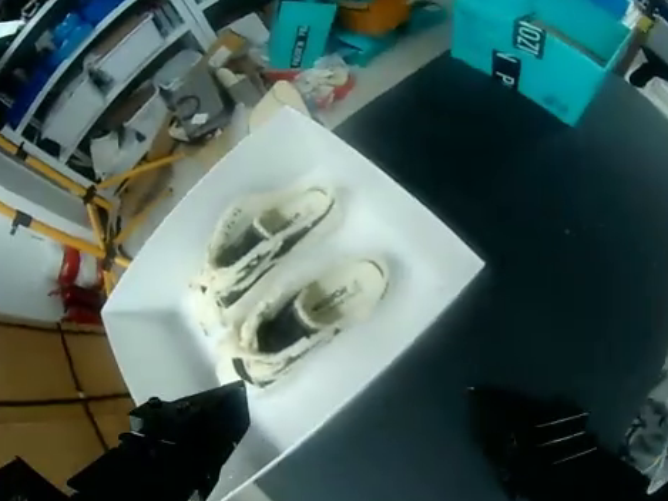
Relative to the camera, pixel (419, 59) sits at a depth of 58.5 in.
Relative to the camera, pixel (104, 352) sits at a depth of 47.5 in.
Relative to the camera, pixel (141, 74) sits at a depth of 58.9 in.
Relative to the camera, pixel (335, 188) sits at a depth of 17.5 in.
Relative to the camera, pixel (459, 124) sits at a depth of 17.3 in.
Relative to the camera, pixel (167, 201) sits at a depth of 63.8 in.
